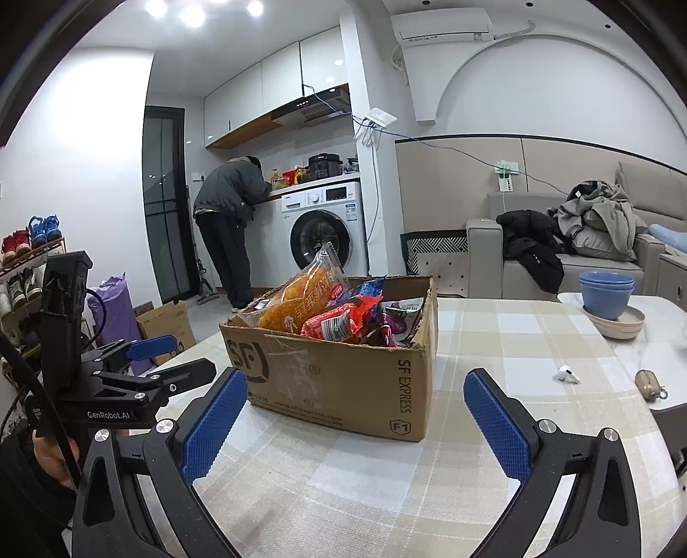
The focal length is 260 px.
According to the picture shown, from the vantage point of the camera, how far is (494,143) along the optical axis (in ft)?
5.607

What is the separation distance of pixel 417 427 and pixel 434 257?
7.189 feet

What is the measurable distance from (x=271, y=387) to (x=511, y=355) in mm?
330

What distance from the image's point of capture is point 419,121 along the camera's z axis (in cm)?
197.2

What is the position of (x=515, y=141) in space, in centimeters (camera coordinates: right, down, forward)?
(135.1, -131.9, 162.4)

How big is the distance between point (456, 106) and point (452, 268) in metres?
1.537

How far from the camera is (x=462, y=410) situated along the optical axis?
0.848 feet

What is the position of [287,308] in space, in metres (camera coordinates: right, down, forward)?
(-0.066, 0.011, 0.251)

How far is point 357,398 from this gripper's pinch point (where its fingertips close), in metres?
0.113

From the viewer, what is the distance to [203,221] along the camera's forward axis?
1823 mm

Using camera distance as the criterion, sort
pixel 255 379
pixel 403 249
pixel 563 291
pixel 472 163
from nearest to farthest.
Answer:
pixel 255 379, pixel 563 291, pixel 472 163, pixel 403 249

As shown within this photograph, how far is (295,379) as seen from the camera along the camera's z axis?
9.69 inches

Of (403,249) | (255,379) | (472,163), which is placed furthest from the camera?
(403,249)

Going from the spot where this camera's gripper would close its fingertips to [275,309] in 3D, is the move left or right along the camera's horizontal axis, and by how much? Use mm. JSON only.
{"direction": "left", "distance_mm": 79}

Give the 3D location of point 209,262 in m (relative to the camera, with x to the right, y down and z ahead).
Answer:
(-1.654, -0.405, 2.641)

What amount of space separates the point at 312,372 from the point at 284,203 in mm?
2104

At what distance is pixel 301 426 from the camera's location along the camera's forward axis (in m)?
0.267

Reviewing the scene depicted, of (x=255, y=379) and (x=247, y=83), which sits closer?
(x=255, y=379)

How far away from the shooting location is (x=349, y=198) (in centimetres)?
186.3

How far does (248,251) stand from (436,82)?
2.474 metres

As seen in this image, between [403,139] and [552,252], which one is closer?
[552,252]

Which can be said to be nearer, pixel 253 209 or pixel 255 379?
pixel 255 379

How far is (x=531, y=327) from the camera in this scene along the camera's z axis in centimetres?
39.9

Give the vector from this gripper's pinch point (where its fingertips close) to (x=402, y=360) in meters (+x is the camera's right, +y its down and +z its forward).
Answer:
(0.036, 0.013, 0.071)

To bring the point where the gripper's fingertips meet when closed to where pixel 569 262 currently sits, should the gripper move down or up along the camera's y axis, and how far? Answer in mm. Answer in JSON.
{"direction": "up", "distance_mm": 247}

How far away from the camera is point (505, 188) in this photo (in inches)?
70.80

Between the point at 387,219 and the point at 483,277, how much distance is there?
2.965 feet
